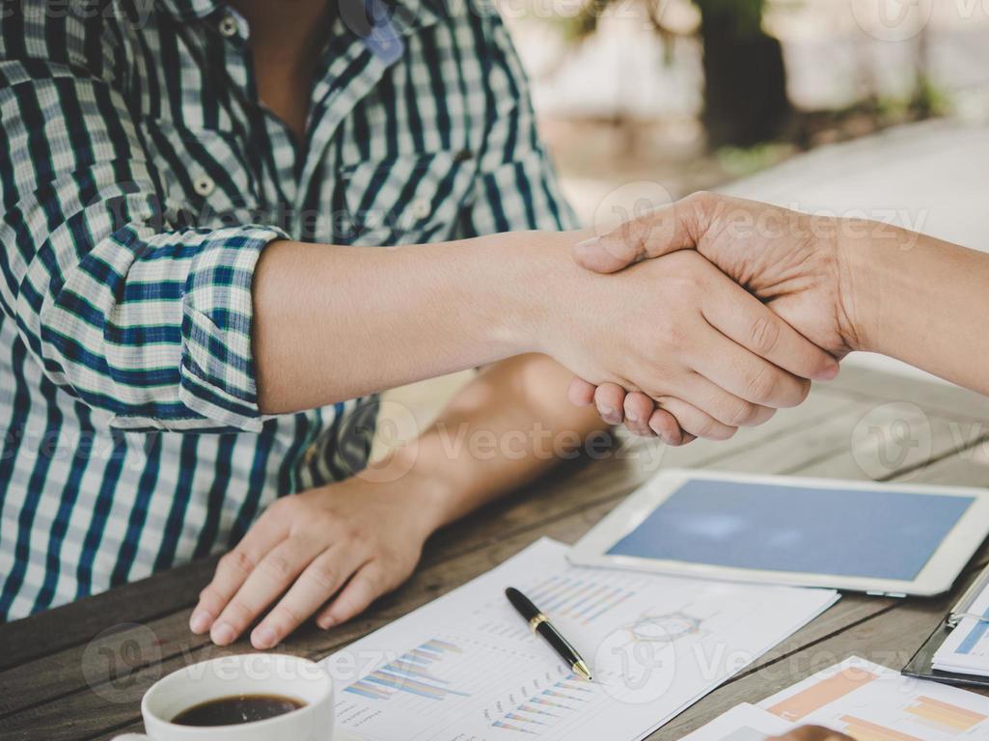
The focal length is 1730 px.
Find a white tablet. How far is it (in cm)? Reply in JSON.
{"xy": [798, 529], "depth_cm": 110.2}
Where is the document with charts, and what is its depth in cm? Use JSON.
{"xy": [527, 692], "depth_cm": 92.9}
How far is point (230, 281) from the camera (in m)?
1.008
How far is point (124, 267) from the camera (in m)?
1.021
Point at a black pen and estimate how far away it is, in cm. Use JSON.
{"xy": [547, 631], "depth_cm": 97.3}
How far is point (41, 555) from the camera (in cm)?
117.9
